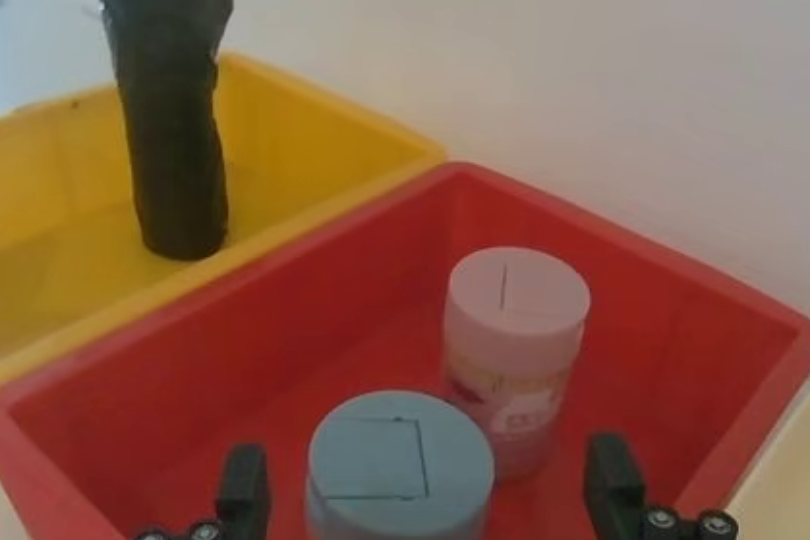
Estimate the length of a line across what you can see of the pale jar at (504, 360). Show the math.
Physical span ≈ 4.6 cm
Endpoints: (443, 345), (569, 377)
Span in pixels = √((569 - 443)² + (377 - 345)²) = 130 px
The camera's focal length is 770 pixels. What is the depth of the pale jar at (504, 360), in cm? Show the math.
Depth = focal length · physical span / span in pixels = 770 · 4.6 / 130 = 27.2 cm
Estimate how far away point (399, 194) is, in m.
0.346
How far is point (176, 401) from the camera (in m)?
0.286
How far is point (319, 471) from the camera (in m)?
0.199
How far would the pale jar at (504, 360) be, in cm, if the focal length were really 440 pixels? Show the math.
Depth = focal length · physical span / span in pixels = 440 · 4.6 / 130 = 15.6 cm
